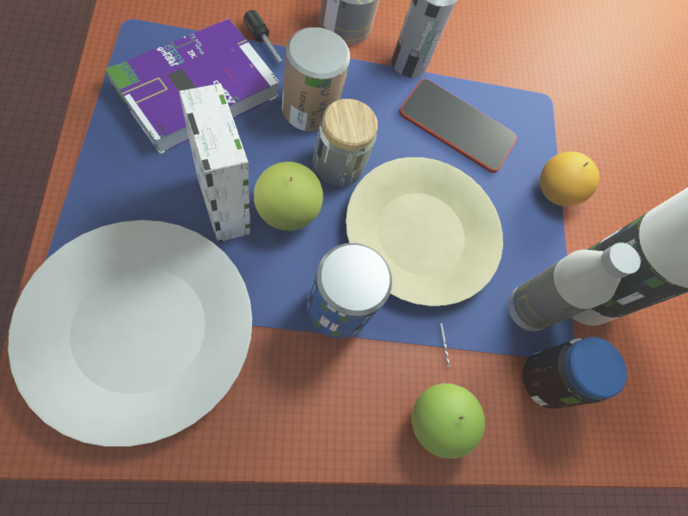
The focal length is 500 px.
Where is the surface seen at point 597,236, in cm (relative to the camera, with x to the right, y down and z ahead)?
(34.1, -2.8, 67.8)

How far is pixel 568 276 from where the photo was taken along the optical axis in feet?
1.643

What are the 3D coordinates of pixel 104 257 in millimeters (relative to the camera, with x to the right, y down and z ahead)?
(-261, 0, 549)

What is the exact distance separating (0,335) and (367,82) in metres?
0.945

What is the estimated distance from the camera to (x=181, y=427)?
491mm

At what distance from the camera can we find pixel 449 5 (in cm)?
60.4

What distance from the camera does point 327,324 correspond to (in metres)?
0.525

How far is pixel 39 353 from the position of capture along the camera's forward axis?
19.76 inches

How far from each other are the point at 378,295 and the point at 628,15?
0.731 metres

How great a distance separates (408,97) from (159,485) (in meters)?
0.887

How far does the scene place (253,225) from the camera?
1.974ft

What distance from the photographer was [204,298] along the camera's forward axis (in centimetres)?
55.5

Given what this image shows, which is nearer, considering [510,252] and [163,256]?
[163,256]

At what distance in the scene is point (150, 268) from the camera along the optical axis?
0.559 metres

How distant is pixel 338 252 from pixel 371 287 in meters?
0.047

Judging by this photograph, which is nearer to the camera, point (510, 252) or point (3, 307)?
point (510, 252)

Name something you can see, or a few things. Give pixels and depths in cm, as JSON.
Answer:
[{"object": "book", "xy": [189, 69], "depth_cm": 63.1}, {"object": "can", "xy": [313, 76], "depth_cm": 56.1}, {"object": "jar", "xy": [574, 373], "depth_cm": 49.2}, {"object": "plate", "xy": [427, 229], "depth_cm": 63.3}]
